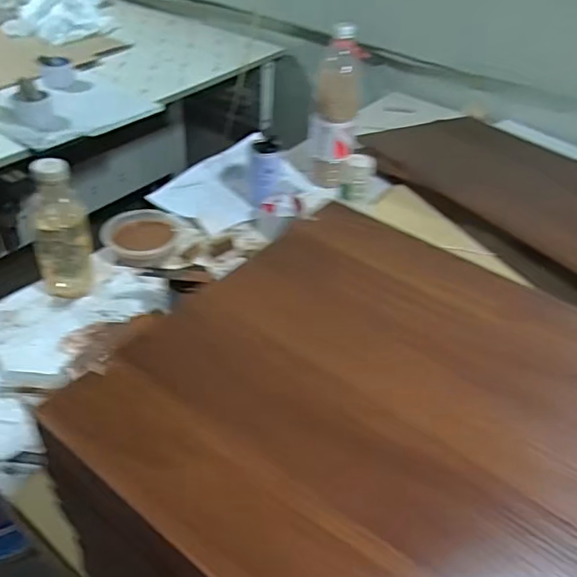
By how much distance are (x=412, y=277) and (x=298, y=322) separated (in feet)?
0.389

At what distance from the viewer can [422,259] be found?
480mm

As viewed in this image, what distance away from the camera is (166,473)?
0.984 ft

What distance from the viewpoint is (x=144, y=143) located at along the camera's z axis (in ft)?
6.293

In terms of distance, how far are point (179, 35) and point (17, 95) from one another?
75.6 cm

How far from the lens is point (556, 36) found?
4.342ft

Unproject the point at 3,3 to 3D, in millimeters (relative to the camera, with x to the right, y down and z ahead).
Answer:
(-949, -949, 1728)

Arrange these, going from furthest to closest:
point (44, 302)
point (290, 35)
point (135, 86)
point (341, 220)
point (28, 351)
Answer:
point (290, 35) > point (135, 86) > point (44, 302) > point (28, 351) > point (341, 220)

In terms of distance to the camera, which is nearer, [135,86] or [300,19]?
[135,86]

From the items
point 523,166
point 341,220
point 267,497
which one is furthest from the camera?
point 523,166

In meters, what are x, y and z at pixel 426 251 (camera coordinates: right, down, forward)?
(0.130, -0.034, 0.488)

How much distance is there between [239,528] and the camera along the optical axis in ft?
0.923

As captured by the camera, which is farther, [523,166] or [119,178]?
[119,178]

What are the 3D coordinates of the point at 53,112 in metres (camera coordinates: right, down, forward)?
(-0.534, -0.399, 1.177)

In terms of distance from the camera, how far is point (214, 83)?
4.847 feet

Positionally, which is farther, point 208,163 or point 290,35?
point 290,35

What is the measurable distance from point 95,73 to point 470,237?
3.627 ft

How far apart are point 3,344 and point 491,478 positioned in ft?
2.083

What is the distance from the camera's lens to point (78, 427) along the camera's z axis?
12.58 inches

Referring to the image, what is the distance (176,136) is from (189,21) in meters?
0.402

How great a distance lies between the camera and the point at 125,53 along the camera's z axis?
1570 mm

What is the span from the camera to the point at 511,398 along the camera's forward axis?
36.7 centimetres

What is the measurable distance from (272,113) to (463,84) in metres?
0.640
